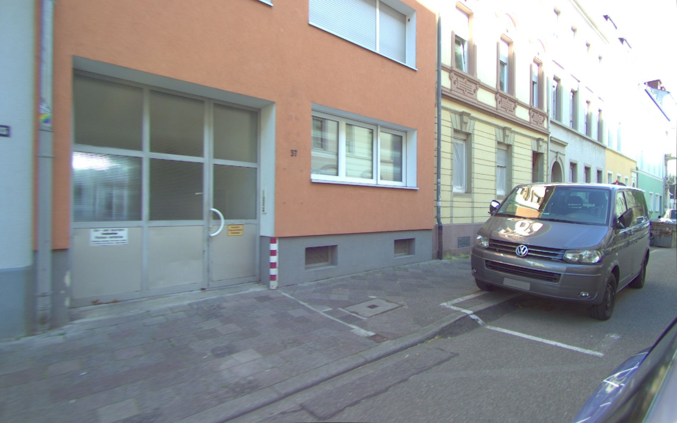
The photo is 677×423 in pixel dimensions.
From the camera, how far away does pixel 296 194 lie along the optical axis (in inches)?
243

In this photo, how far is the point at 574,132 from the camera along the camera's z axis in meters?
16.2

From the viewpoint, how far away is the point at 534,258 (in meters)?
4.94

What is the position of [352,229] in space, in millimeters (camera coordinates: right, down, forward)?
(365, 425, 7033)

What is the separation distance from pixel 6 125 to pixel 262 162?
3.31 metres

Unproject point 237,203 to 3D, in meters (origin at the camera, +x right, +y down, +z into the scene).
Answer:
(-1.95, -0.07, 7.10)

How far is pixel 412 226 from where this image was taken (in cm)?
830

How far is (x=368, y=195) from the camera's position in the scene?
289 inches

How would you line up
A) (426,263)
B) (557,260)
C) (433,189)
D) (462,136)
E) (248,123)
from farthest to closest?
1. (462,136)
2. (433,189)
3. (426,263)
4. (248,123)
5. (557,260)

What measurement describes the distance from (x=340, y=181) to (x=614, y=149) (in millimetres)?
22237

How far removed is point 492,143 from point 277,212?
8.19 meters

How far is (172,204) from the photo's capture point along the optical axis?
5214 millimetres

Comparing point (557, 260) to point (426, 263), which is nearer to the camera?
point (557, 260)

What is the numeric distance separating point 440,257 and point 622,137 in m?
22.0

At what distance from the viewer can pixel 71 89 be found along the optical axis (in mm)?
4139

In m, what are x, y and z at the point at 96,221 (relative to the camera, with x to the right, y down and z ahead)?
(-3.16, 0.18, 4.65)

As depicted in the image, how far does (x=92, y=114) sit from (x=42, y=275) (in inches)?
216

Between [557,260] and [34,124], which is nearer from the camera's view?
[34,124]

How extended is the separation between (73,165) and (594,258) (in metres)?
6.89

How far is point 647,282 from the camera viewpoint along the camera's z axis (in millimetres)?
6803

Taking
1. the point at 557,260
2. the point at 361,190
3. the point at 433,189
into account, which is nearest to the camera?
the point at 557,260

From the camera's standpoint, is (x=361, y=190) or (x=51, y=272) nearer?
(x=51, y=272)

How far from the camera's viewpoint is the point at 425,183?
8.68m
